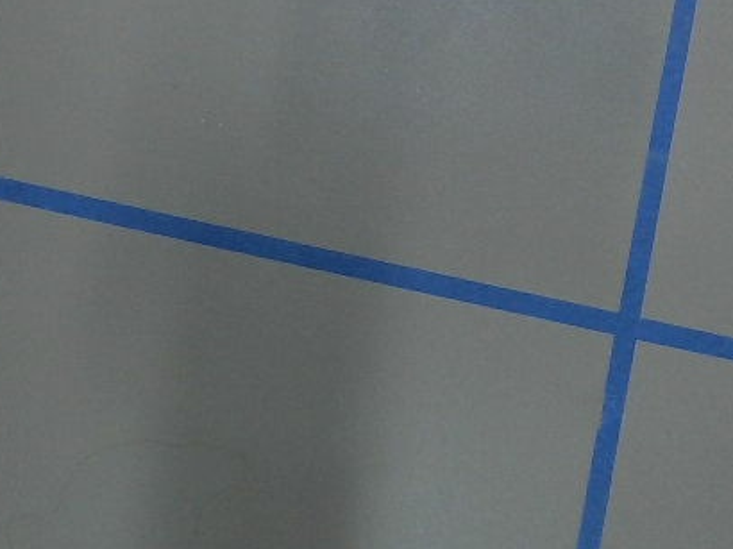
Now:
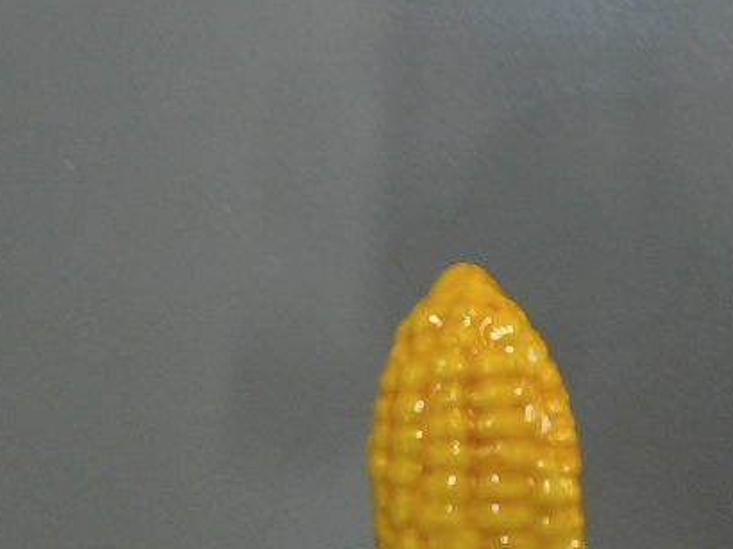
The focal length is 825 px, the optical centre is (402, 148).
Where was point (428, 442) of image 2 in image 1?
out of view
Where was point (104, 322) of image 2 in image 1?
out of view
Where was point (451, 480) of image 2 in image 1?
out of view
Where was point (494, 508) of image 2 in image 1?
out of view
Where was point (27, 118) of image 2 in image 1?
out of view
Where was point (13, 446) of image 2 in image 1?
out of view
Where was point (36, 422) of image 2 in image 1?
out of view
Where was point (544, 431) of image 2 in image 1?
out of view
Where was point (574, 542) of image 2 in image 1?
out of view
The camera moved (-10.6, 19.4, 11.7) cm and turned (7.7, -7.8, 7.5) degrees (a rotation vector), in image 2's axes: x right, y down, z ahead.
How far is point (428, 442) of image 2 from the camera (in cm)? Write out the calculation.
In image 1: out of view, so can't triangulate
Depth by eye: about 13.1 cm
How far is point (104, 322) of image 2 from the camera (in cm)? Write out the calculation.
In image 1: out of view, so can't triangulate
Depth by eye: about 24.8 cm
